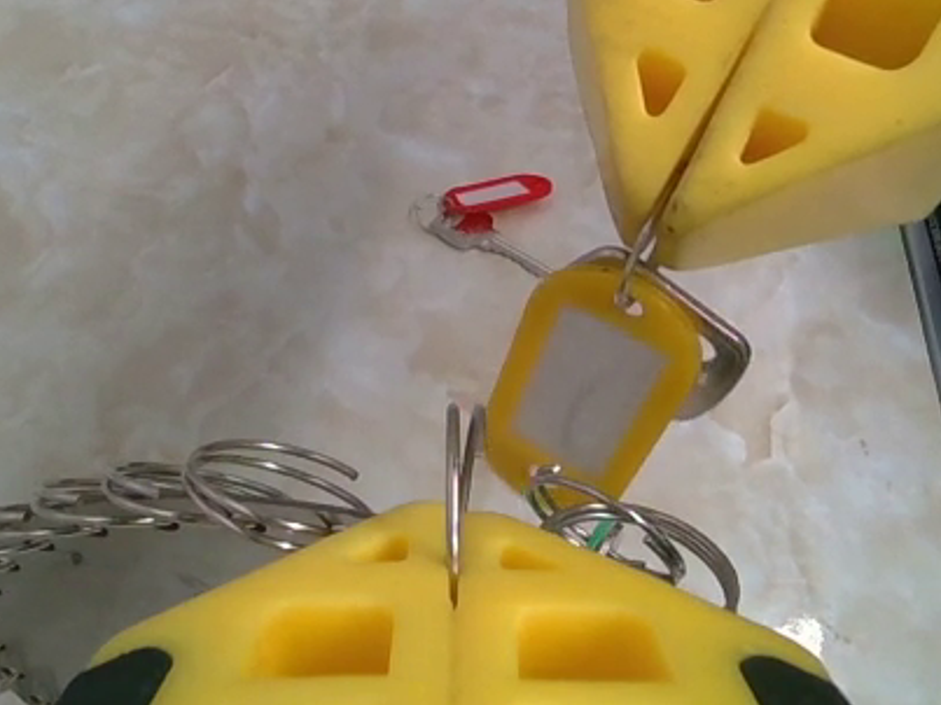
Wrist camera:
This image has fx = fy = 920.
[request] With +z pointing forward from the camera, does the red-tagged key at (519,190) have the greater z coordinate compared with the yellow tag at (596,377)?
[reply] yes
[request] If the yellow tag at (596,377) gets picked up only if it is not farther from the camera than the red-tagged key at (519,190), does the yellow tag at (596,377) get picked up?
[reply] yes
